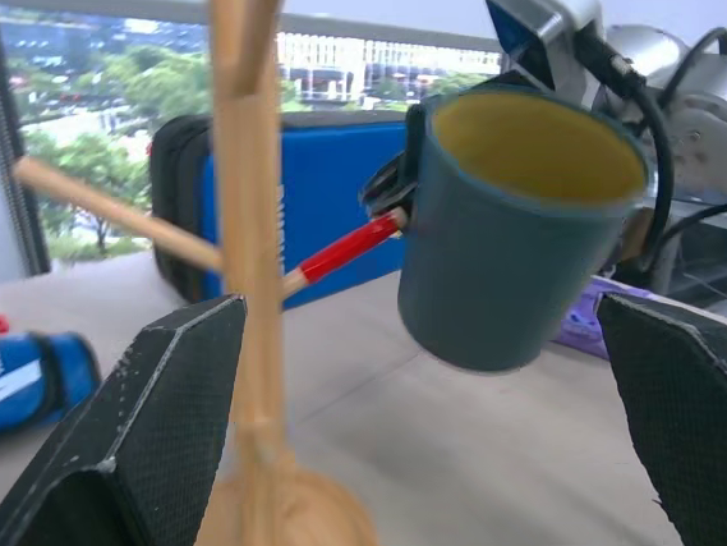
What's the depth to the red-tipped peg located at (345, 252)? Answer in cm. Around 22.9 cm.
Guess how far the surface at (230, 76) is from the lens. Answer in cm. Around 16.2 cm.
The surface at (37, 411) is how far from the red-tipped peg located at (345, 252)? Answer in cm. Around 26.1 cm.
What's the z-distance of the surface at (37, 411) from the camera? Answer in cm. Around 34.1 cm.
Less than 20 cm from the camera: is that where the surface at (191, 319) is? Yes.
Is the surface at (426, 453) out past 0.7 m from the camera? No.
